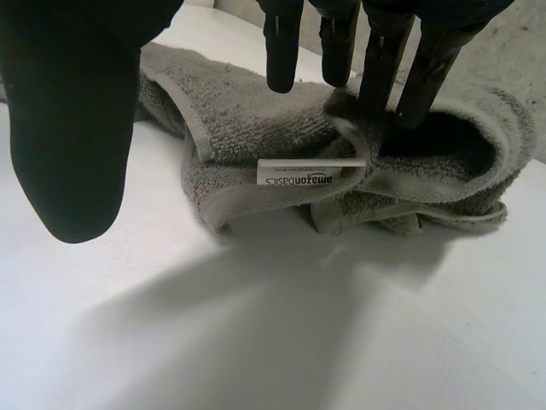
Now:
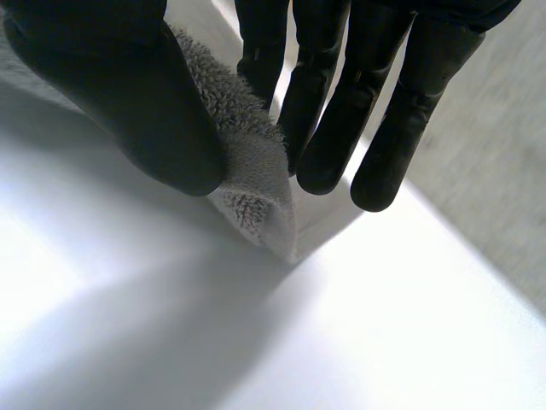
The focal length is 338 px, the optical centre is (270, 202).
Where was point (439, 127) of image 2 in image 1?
[542, 86]
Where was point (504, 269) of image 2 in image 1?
out of view
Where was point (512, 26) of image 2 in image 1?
out of view
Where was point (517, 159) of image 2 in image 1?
out of view
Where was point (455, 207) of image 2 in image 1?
out of view
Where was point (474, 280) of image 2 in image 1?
out of view
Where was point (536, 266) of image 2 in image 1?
out of view
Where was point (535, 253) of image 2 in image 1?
out of view
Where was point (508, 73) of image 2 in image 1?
out of view
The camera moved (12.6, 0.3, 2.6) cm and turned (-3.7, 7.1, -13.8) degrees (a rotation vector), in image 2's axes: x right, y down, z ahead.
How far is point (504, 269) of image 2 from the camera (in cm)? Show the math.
Same point in image 1: out of view, so can't triangulate
Estimated depth ≈ 53.7 cm
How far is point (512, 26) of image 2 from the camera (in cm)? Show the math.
Same point in image 1: out of view, so can't triangulate
Estimated depth ≈ 47.6 cm
